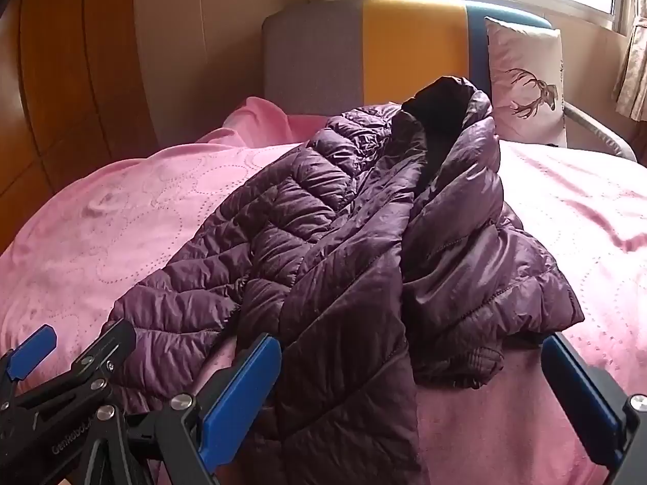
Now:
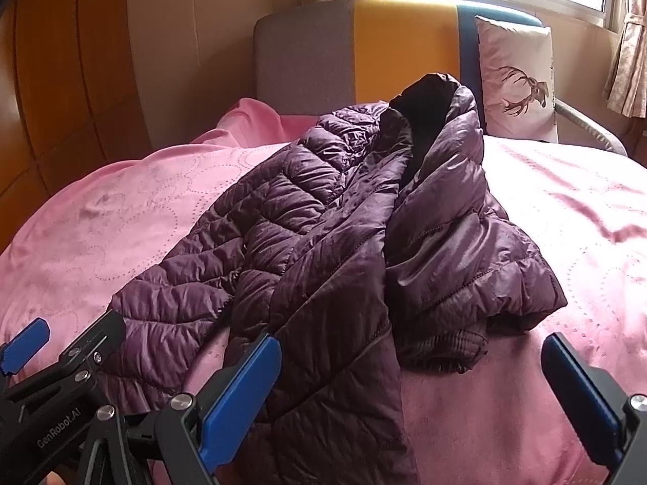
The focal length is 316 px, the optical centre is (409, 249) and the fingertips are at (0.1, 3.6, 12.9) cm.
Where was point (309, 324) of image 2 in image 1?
[322, 341]
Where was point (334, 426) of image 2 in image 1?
[348, 446]
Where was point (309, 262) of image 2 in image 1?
[321, 275]
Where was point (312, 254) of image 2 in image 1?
[324, 266]
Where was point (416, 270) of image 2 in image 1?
[435, 287]
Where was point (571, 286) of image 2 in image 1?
[585, 297]
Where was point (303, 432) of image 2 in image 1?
[315, 451]
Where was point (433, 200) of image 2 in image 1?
[452, 212]
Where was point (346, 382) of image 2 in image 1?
[361, 402]
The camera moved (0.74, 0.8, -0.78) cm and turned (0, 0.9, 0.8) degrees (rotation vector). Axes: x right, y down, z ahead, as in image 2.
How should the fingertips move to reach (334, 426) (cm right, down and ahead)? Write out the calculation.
In image 1: (348, 446)
Lens distortion: too large to triangulate
Estimated depth ~ 14.5 cm
Right of the camera ~ -4.0 cm
Down from the camera ~ 9.4 cm
Offset = (right, down, depth) - fingertips = (-4.0, 9.4, 14.5) - (0.1, 3.6, 12.9) = (-4.1, 5.8, 1.6) cm
Would the fingertips close on that exact spot? no
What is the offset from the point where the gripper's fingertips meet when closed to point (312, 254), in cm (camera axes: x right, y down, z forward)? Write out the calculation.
In image 1: (324, 266)
Lens distortion: too large to triangulate
Estimated depth ~ 18.4 cm
Right of the camera ~ -5.8 cm
Down from the camera ~ 0.3 cm
Offset = (right, down, depth) - fingertips = (-5.8, 0.3, 18.4) - (0.1, 3.6, 12.9) = (-5.9, -3.3, 5.5) cm
Would the fingertips close on that exact spot? no
